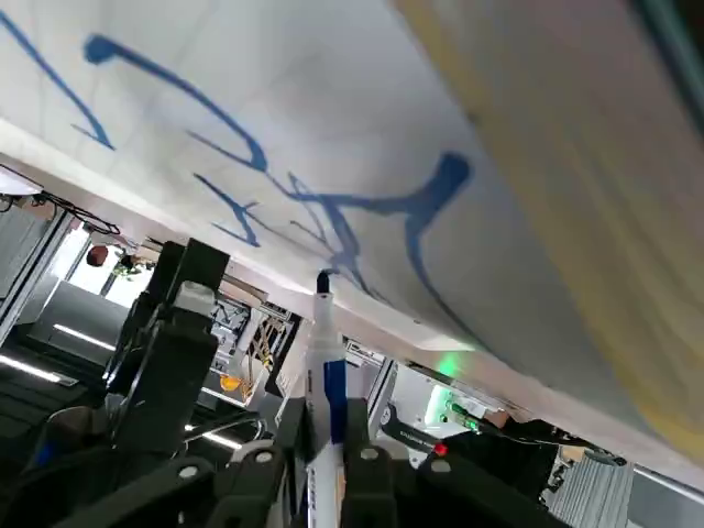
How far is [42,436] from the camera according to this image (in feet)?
0.71

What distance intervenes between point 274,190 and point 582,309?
2.14 inches

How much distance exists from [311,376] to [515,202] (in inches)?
4.30

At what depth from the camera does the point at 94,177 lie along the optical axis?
0.415 feet

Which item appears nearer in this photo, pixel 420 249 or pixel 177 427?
pixel 420 249

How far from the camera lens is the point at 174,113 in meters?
0.06

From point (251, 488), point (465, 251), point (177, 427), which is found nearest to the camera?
point (465, 251)

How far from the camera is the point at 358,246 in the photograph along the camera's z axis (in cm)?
8.5

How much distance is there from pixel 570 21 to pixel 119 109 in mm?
67

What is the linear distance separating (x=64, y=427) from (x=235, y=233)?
169 mm

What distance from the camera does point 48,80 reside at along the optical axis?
0.07 m

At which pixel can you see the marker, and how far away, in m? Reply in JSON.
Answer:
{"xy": [327, 364], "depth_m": 0.142}

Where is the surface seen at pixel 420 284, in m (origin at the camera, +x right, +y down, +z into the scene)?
(0.014, 0.004, 0.088)

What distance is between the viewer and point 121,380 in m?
0.21

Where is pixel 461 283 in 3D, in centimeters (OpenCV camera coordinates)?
(2.0, 0.3, 7.7)

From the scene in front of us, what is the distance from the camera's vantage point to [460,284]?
78 mm

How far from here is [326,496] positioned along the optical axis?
0.478ft

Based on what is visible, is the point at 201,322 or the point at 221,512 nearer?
the point at 221,512
